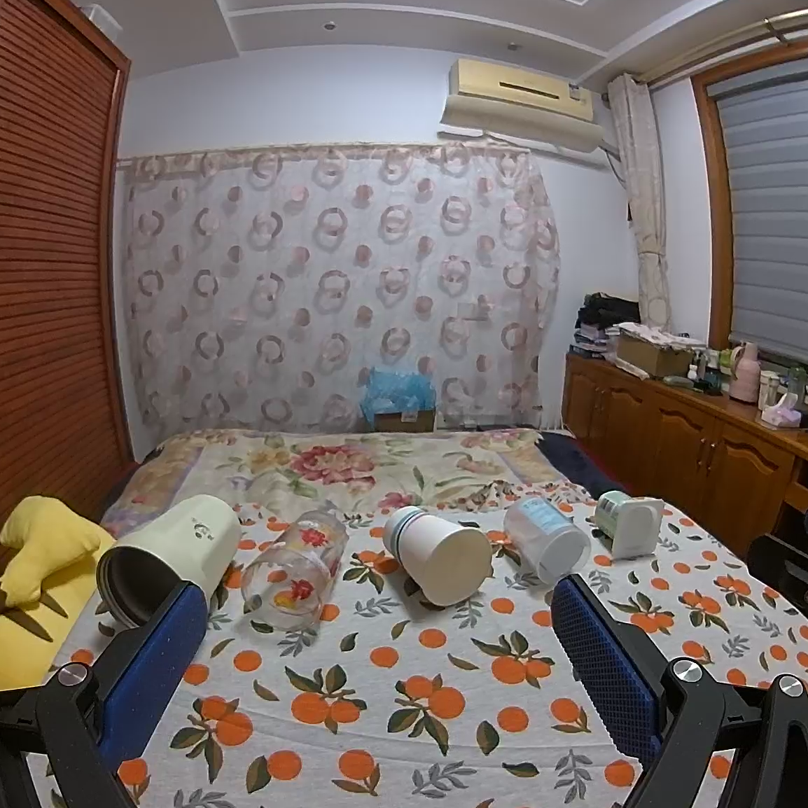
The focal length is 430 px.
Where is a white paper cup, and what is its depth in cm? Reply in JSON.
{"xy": [437, 556], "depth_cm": 32.6}
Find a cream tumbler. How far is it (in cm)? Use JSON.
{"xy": [171, 563], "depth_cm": 26.6}
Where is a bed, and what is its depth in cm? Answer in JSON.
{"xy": [381, 741], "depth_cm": 22.4}
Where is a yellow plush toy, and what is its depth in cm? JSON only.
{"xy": [24, 601], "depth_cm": 38.4}
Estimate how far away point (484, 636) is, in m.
0.31
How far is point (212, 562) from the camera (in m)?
0.31
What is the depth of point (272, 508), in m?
1.04
